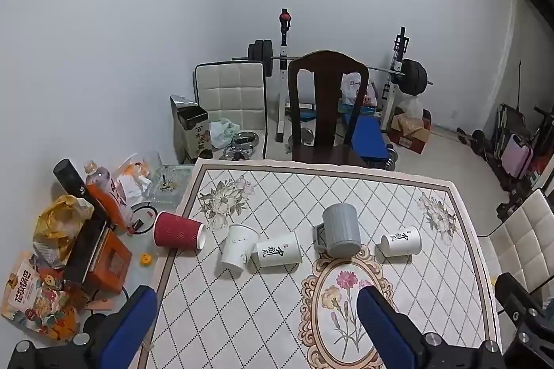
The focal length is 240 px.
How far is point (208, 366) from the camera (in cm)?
40.0
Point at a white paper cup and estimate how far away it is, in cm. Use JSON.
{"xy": [278, 250], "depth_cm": 48.9}
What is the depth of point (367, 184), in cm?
66.3
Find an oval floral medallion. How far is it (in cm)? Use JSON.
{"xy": [342, 356], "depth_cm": 39.6}
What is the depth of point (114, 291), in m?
0.49
